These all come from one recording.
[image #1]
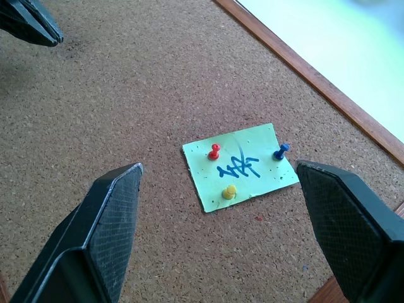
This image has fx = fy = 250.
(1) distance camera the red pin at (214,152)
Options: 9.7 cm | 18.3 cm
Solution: 18.3 cm
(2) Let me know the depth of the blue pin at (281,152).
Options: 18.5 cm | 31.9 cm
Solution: 18.5 cm
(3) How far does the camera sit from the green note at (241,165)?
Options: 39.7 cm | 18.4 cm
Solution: 18.4 cm
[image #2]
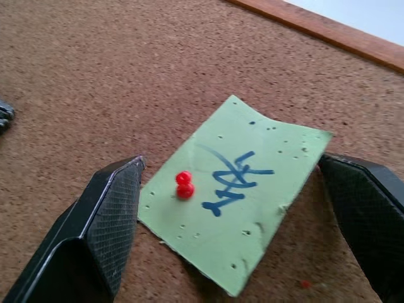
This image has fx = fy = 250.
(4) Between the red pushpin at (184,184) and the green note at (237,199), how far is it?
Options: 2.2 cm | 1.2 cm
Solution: 2.2 cm
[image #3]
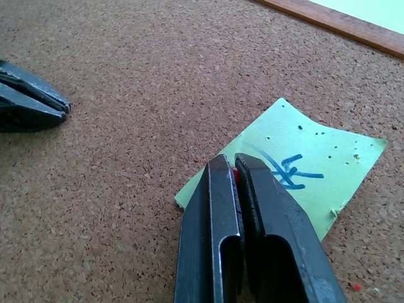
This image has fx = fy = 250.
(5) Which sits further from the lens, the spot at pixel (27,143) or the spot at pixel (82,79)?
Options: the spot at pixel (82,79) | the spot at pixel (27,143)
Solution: the spot at pixel (82,79)
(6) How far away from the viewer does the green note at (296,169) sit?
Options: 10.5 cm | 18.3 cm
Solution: 10.5 cm
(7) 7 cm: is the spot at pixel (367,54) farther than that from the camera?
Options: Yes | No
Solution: Yes
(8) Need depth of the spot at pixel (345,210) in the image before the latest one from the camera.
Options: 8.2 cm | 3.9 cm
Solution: 8.2 cm
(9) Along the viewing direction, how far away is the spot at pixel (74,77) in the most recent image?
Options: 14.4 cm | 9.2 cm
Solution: 14.4 cm
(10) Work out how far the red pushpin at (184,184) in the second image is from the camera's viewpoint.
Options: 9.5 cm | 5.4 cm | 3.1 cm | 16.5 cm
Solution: 9.5 cm
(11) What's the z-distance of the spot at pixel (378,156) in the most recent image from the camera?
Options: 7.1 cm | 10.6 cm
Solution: 10.6 cm
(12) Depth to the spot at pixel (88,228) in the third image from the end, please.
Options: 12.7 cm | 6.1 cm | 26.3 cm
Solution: 6.1 cm
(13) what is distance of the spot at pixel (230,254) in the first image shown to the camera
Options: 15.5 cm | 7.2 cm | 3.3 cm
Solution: 15.5 cm
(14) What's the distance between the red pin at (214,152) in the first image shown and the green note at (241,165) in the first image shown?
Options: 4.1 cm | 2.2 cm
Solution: 2.2 cm
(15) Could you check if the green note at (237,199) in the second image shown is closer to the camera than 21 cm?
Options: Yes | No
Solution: Yes
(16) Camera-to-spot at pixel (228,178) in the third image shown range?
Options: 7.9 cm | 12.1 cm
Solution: 7.9 cm
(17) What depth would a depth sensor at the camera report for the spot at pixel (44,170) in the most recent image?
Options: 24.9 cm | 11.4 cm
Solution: 11.4 cm
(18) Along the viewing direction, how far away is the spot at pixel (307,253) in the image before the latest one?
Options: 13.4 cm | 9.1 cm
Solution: 9.1 cm
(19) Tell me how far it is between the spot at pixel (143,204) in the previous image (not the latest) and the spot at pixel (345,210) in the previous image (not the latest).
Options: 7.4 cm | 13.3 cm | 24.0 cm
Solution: 7.4 cm
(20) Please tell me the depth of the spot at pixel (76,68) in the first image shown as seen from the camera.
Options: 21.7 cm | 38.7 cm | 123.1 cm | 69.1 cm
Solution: 21.7 cm
